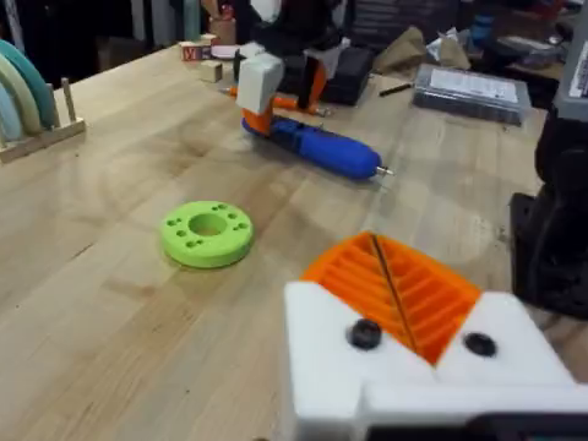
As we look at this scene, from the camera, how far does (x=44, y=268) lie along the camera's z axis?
386 mm

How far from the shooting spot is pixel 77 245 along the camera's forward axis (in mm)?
417

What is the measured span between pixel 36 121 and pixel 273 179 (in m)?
0.304

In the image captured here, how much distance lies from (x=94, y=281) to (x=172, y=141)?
28.5 cm

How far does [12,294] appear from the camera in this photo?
0.358 m

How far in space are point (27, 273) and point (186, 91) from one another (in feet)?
1.587

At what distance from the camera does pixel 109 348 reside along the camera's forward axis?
32.7 cm

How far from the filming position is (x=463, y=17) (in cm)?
188.8

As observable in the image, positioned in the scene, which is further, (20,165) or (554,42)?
(554,42)

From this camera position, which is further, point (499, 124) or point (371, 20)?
point (371, 20)

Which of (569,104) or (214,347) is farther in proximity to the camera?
(569,104)

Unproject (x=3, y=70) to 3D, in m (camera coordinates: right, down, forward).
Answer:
(-0.337, -0.174, 0.498)

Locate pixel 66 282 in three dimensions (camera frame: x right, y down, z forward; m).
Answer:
(-0.198, 0.054, 0.376)

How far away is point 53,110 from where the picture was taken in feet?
1.829

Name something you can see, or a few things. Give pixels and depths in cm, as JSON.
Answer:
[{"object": "screwdriver", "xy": [325, 146], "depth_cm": 57.9}]

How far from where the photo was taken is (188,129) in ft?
2.130

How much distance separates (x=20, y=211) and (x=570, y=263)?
0.549 metres

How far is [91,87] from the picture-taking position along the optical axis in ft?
2.459
